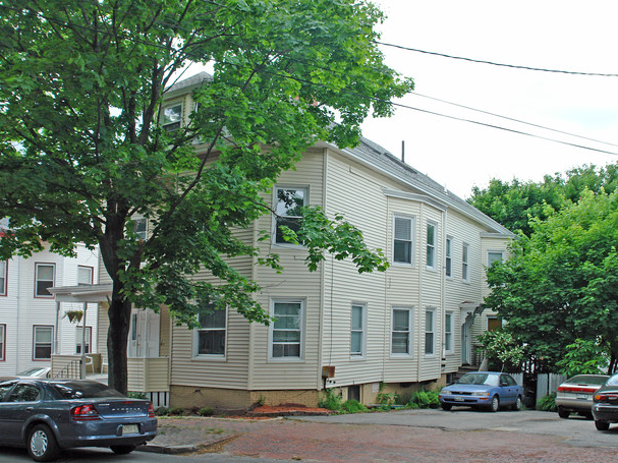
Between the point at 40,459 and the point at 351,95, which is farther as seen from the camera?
the point at 351,95

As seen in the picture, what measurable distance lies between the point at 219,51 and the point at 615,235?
1809 centimetres

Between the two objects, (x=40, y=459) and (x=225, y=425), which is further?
(x=225, y=425)

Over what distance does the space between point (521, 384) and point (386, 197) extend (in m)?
10.2

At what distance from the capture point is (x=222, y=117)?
1239 cm

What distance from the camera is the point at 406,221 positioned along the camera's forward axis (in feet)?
76.9

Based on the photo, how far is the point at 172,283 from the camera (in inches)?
518

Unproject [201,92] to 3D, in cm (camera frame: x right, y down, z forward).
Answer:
(-209, -270, 1266)

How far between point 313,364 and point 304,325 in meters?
1.15

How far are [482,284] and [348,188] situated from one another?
538 inches

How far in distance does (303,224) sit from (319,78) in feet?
9.90

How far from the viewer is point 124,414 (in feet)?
35.4

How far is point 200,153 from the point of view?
19651 mm

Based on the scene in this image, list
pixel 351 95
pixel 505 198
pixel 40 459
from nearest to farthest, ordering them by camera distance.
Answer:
pixel 40 459 → pixel 351 95 → pixel 505 198

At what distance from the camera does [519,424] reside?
1702 centimetres

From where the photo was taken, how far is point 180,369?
1949 cm

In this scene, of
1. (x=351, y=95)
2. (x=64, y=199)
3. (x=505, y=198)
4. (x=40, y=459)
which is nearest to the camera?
(x=40, y=459)

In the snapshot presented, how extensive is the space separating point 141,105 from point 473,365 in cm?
2041

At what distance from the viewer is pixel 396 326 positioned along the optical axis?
2291 centimetres

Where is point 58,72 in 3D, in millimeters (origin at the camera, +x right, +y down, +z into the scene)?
(-4342, -2754, 11309)

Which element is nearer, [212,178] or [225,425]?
[212,178]

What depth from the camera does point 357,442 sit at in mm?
12840

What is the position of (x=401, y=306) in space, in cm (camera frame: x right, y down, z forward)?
(324, 263, 2295)
